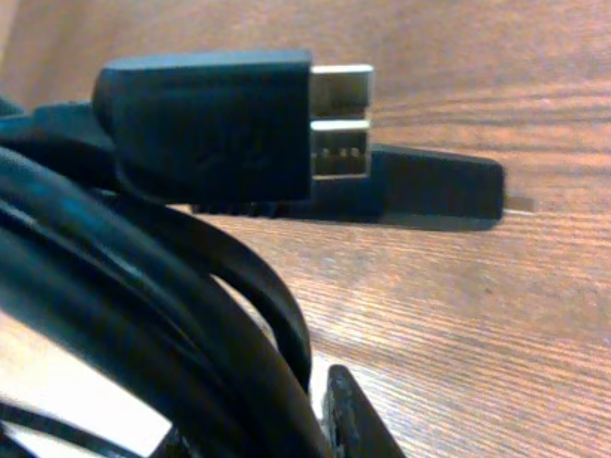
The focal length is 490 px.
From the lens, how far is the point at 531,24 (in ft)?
0.677

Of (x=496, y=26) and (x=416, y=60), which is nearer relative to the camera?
(x=496, y=26)

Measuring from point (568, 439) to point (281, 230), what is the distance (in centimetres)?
16.3

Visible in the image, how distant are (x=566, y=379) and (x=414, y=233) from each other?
3.20 inches

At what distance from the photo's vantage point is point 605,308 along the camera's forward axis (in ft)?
0.551

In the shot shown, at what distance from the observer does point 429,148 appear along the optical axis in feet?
0.736

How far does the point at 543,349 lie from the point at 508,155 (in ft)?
0.252

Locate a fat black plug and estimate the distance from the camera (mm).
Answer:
(212, 114), 61 mm

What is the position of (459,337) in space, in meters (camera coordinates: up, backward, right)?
(-0.043, -0.197, 0.061)

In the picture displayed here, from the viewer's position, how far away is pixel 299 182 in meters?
0.064

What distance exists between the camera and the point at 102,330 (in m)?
0.060

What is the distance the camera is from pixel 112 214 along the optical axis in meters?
0.064

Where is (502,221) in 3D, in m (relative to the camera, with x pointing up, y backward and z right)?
(0.003, -0.196, 0.078)

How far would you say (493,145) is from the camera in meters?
0.205

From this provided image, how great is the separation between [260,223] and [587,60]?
0.176 m

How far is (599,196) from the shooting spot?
0.176m

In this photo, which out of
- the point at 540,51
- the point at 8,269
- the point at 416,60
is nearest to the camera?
the point at 8,269

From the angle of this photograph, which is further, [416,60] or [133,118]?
[416,60]
